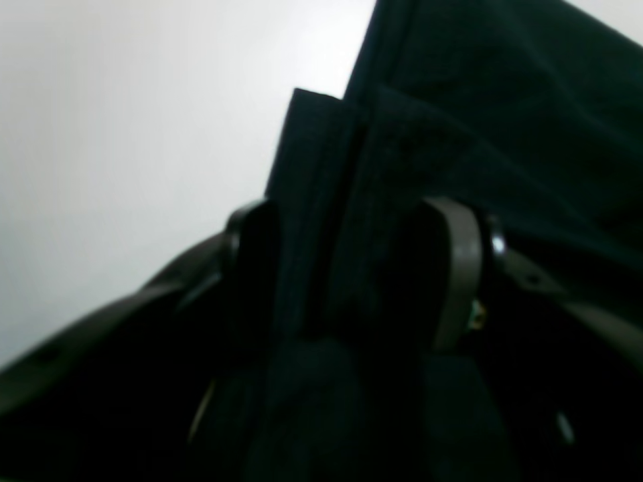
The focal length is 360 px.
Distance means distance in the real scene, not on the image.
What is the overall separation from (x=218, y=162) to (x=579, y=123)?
13.6 cm

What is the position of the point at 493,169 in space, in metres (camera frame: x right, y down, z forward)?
(0.063, -0.026, 0.128)

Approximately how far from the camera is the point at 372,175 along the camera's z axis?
4.86 inches

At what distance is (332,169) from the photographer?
12.4 cm

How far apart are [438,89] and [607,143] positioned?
0.069m

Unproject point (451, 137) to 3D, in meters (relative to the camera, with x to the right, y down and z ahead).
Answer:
(0.047, -0.037, 0.127)

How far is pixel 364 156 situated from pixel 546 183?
7.1 cm

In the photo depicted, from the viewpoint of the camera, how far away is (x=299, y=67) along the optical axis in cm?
14.0

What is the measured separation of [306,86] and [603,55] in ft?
0.397

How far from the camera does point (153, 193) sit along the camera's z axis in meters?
0.135

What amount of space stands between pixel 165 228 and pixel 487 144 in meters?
0.120

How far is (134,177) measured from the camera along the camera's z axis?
135 mm

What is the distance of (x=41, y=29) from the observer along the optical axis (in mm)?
135

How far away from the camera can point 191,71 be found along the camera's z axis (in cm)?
13.7

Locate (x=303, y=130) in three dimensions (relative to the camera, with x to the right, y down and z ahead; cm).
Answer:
(-0.6, -4.0, 13.2)

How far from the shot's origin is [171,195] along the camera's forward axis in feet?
0.444

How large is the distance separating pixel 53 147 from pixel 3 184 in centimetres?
2.0

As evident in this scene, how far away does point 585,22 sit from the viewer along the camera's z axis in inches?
5.70
